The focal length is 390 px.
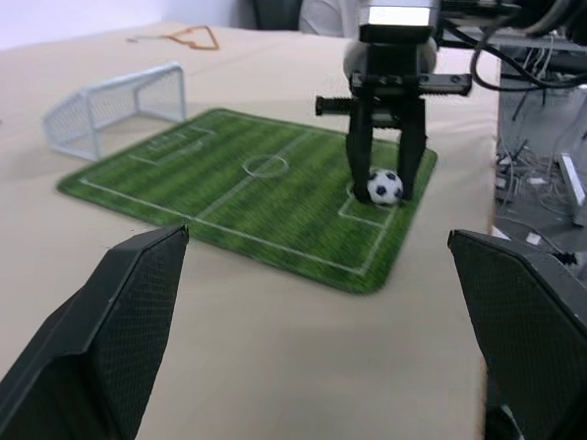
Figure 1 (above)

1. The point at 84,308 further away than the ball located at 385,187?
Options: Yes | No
No
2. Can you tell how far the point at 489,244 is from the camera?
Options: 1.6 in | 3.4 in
3.4 in
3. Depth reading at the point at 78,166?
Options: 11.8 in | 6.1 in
11.8 in
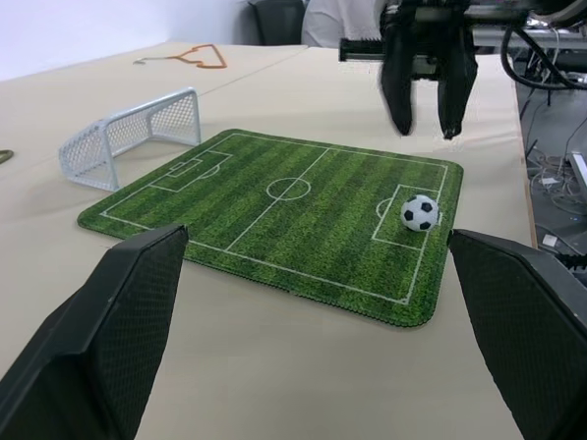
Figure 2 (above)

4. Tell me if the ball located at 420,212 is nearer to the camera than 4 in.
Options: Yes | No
No
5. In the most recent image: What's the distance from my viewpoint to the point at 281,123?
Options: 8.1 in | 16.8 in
16.8 in
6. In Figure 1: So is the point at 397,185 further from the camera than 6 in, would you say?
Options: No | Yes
Yes
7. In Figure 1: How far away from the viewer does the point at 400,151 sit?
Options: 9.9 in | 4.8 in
9.9 in
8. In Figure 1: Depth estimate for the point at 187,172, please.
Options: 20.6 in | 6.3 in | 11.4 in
11.4 in
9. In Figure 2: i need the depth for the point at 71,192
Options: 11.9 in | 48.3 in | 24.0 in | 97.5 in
11.9 in
